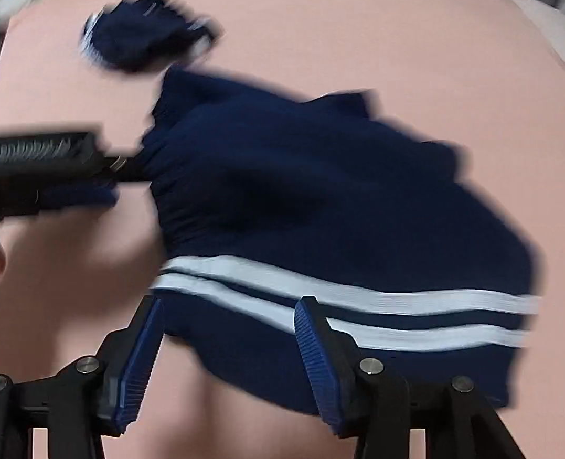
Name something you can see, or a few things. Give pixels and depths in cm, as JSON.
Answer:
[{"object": "navy shorts", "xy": [332, 215], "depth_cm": 20.4}]

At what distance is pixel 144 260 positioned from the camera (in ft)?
0.66

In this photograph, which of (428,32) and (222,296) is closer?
(222,296)

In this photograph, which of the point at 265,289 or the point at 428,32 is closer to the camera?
the point at 265,289

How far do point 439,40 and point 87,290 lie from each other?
0.55 metres

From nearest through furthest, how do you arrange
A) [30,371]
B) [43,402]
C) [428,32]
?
[43,402], [30,371], [428,32]

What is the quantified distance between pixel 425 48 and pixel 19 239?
53.0 cm

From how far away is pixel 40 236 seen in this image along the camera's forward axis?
0.20m

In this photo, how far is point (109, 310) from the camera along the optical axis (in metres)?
0.18

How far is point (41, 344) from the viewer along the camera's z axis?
0.16 meters

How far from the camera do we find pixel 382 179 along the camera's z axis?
0.21 meters

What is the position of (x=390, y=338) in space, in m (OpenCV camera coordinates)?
(0.067, 0.065, 0.181)

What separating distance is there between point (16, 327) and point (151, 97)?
0.24 meters

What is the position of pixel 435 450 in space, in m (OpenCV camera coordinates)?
(0.042, 0.055, 0.061)

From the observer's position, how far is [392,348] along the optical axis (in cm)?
17.8

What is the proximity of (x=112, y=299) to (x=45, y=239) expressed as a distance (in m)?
0.09

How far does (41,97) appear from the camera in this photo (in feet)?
0.92

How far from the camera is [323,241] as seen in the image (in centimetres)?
20.3
